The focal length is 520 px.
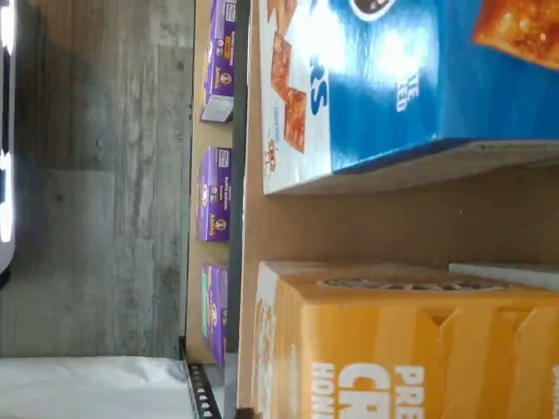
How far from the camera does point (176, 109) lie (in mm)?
1030

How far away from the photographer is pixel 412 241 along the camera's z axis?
34.7cm

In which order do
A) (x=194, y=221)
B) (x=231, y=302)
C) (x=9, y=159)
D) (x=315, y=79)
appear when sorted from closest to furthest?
(x=315, y=79) < (x=231, y=302) < (x=9, y=159) < (x=194, y=221)

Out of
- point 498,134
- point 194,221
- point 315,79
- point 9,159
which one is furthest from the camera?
point 194,221

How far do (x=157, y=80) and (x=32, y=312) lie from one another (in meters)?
0.489

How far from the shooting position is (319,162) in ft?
0.690

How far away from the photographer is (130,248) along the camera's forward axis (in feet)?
3.285

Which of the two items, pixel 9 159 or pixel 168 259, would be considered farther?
pixel 168 259

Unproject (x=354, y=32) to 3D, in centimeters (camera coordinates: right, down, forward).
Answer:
(2.2, -6.1, 17.3)

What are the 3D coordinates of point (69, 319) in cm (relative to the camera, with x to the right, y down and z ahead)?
(-39.9, 18.3, 97.2)

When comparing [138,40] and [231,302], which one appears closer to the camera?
[231,302]

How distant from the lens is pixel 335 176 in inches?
8.08

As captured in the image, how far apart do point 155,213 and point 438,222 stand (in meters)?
0.752

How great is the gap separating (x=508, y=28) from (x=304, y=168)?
0.122 m

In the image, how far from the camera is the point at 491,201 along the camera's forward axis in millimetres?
361

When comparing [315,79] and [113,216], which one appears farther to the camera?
[113,216]

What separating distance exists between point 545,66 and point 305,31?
0.126m

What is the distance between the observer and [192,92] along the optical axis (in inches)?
39.60

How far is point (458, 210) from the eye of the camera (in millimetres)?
355

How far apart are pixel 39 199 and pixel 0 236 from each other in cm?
32.7

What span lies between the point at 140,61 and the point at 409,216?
2.690 ft

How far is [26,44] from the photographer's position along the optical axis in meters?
0.972

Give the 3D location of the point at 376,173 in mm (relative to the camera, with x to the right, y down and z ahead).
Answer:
(34, -17, 196)
